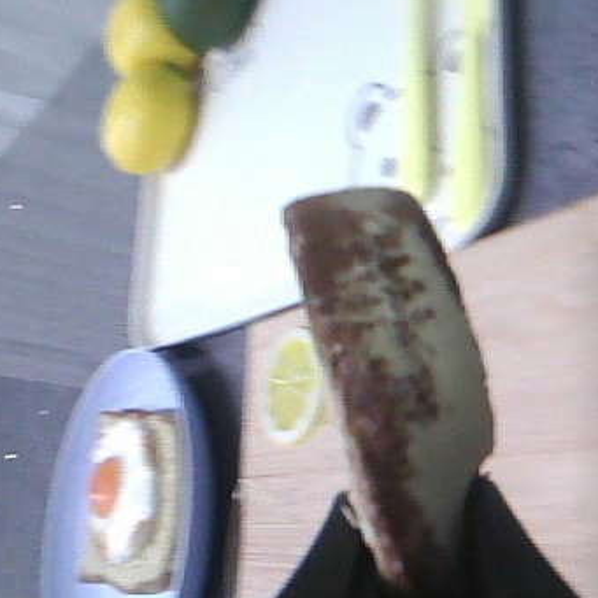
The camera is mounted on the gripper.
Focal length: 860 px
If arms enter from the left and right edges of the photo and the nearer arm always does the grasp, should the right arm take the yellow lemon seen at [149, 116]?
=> no
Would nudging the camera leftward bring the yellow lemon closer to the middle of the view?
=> yes
